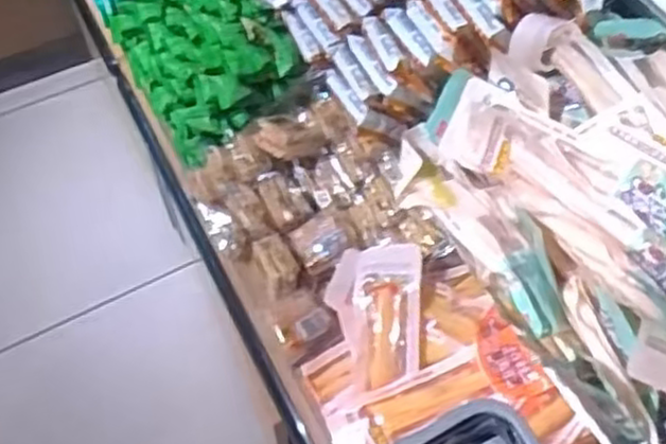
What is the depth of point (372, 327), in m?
0.790
